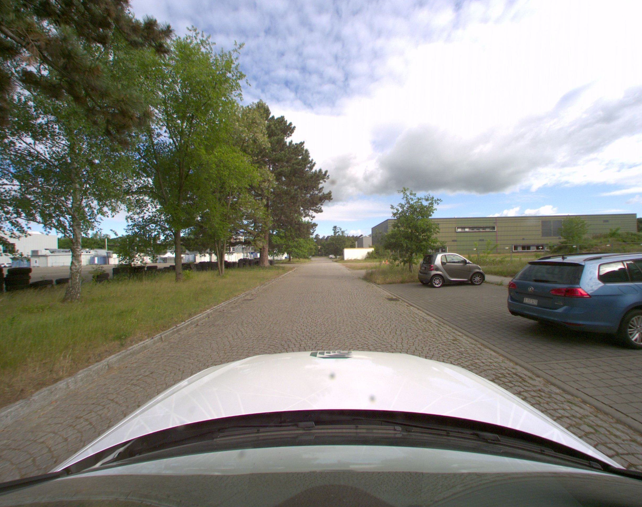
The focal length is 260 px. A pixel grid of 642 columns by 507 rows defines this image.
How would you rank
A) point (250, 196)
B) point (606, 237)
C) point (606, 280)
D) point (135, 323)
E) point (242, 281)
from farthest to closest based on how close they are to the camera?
point (606, 237)
point (242, 281)
point (250, 196)
point (135, 323)
point (606, 280)

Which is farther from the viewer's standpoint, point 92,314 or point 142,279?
point 142,279

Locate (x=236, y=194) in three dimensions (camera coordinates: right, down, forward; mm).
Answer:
(-3365, -2345, 10349)

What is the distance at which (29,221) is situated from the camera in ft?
28.9

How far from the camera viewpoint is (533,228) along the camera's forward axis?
66.2m

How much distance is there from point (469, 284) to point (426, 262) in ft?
7.32

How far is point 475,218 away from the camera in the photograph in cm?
6646

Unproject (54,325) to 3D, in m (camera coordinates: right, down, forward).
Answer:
(-4.45, 1.19, 4.40)

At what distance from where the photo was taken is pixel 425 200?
14.6m

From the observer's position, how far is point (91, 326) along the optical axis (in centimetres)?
460

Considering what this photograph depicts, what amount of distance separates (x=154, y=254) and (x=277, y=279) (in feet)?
24.1

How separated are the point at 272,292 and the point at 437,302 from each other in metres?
6.69

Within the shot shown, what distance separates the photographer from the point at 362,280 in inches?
622

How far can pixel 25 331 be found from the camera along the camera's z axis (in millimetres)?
4123

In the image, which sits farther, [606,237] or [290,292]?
[606,237]

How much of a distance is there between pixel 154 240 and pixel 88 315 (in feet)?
31.8

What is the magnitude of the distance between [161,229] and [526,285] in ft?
45.8

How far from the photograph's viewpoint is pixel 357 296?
963cm

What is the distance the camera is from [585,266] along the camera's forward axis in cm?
415

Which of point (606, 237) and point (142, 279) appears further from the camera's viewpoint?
point (606, 237)

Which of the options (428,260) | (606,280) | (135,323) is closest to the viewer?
(606,280)

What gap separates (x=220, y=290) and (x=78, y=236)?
464cm

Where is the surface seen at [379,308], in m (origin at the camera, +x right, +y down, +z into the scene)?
(1.67, 1.56, 7.28)
